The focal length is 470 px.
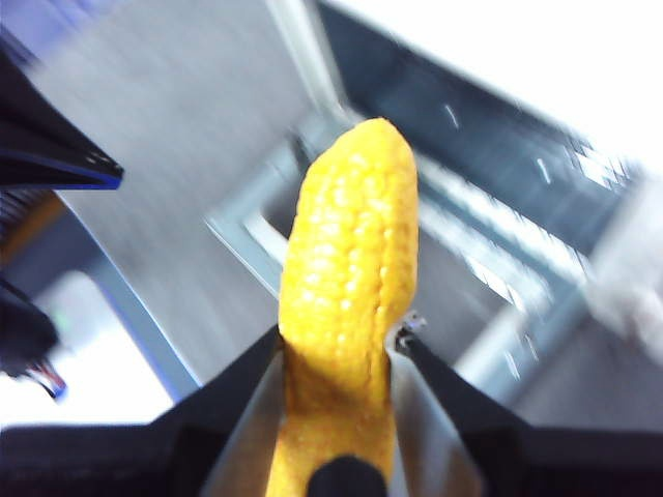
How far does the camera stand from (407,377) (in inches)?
4.16

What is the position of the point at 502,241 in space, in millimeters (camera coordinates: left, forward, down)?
(-134, 384, -4)

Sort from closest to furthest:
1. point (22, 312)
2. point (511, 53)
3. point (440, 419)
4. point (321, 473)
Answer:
point (440, 419) → point (321, 473) → point (511, 53) → point (22, 312)

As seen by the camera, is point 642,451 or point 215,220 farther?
point 215,220

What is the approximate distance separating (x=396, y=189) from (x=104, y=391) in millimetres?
431

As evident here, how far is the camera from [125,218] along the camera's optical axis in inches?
20.66

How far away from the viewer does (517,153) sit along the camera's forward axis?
411mm

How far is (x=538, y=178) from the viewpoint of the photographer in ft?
1.30

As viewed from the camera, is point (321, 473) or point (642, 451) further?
point (321, 473)

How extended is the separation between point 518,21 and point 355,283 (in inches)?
8.14

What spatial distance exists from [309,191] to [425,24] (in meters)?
0.20

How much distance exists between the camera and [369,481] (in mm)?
102

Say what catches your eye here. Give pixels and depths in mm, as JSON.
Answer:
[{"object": "yellow corn", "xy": [351, 269], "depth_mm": 111}, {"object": "table", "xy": [156, 187], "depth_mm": 533}]

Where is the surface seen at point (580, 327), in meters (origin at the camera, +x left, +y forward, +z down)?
(-0.191, 0.372, 0.064)

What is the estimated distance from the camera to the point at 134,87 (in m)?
0.61

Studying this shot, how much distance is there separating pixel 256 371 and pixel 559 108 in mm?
201

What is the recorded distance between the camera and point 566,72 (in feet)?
0.76

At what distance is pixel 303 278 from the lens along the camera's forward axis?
0.372ft
